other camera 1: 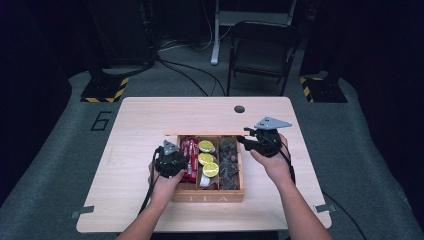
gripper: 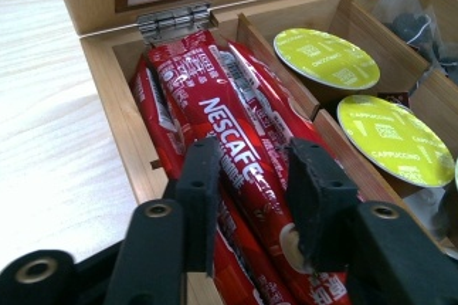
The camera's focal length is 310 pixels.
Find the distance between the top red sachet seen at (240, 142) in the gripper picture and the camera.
About 105 mm
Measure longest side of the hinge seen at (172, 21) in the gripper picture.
About 38 mm
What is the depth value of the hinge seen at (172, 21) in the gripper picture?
About 149 mm
